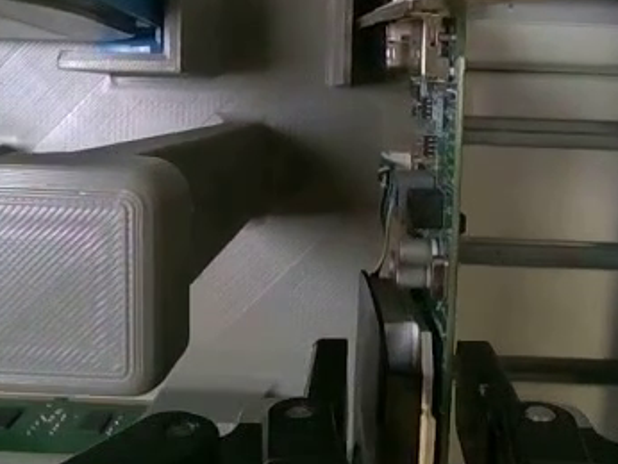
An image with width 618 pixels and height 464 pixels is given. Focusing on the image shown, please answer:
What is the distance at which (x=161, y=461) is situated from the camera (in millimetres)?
96

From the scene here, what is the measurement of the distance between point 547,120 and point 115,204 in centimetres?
17.1

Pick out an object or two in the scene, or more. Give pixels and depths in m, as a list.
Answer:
- gpu [424,263]: 0.155 m

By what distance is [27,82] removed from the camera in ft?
0.735

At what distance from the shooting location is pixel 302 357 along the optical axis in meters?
0.233

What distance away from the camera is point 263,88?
0.218m

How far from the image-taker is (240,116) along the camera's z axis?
0.221 metres

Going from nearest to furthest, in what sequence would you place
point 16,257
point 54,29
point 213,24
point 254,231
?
point 16,257 → point 54,29 → point 213,24 → point 254,231

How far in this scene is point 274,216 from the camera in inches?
8.87

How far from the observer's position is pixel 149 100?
22.2cm

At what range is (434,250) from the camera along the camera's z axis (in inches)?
6.00

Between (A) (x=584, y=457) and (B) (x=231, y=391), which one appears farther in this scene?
(B) (x=231, y=391)

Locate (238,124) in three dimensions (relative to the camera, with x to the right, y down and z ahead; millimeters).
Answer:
(-21, -33, 214)

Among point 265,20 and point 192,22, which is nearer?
point 192,22

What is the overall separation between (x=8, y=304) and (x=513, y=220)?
0.174 m

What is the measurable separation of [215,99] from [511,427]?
147mm

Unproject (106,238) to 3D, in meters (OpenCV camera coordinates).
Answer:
(-0.024, 0.001, 0.085)
